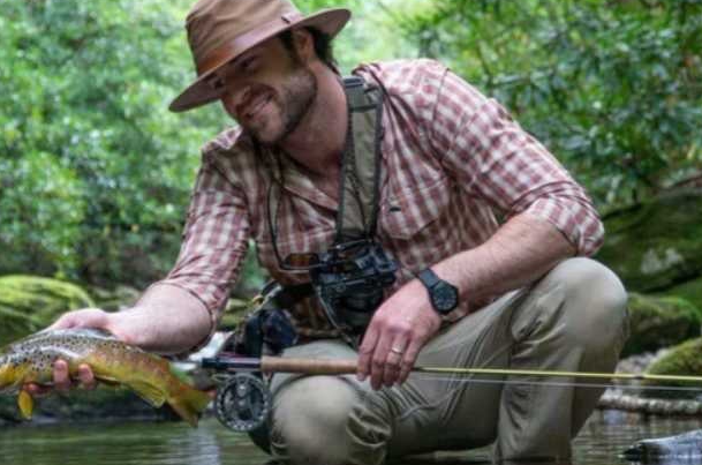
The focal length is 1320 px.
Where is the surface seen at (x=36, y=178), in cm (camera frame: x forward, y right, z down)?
(1276, -306, -53)

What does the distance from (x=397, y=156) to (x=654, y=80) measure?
6.53 meters

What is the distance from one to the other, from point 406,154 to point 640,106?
21.1ft

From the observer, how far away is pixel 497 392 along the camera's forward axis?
4.03 meters

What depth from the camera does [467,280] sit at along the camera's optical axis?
3.66m

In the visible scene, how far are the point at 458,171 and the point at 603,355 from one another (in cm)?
71

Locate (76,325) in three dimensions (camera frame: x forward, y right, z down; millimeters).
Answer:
(3472, -724, 247)

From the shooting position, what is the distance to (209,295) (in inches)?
159

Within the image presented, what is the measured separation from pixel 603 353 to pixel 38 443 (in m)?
3.42

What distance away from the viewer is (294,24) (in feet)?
12.7

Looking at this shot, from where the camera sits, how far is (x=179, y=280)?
401 centimetres

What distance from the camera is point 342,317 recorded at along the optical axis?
160 inches

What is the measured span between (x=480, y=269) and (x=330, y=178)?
67 cm

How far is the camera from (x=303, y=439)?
3912 mm

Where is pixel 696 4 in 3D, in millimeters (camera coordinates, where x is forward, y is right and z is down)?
(10295, 2703, -1784)

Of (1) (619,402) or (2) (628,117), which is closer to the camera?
(1) (619,402)

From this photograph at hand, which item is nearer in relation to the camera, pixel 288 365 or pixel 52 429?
pixel 288 365

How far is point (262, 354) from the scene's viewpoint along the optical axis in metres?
4.11

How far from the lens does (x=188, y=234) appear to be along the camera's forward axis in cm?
419

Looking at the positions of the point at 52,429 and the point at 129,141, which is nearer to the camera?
the point at 52,429

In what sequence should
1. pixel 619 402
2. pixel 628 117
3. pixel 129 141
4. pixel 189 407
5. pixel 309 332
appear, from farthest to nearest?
pixel 129 141
pixel 628 117
pixel 619 402
pixel 309 332
pixel 189 407

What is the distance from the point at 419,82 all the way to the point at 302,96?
0.38 m

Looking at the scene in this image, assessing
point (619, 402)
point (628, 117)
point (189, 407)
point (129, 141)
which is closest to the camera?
point (189, 407)
